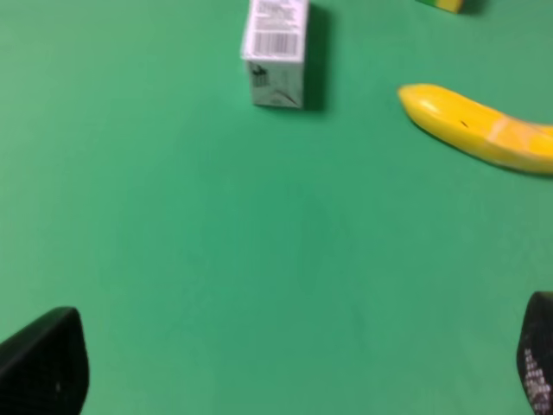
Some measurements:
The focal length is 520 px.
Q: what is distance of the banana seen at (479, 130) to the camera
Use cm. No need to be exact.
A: 39 centimeters
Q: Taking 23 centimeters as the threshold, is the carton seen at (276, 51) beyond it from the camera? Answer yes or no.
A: yes
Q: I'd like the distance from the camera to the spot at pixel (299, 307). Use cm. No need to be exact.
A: 37 centimeters
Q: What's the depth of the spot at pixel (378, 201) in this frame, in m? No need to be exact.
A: 0.39 meters
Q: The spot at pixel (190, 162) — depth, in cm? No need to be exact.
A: 40 centimeters
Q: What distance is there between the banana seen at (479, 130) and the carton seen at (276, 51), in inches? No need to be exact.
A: 6 inches
